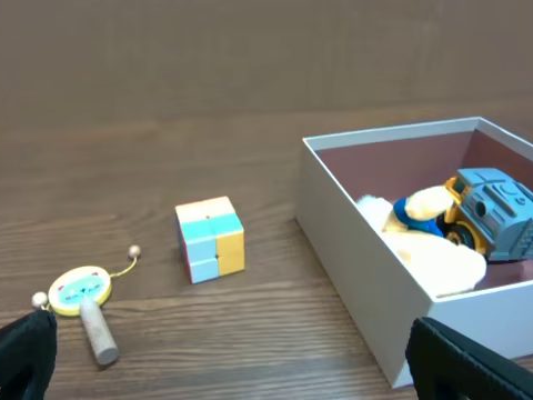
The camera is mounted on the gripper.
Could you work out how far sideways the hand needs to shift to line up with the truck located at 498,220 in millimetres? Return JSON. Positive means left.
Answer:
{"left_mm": -207}
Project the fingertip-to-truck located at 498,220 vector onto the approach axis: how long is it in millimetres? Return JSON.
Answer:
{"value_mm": 176}
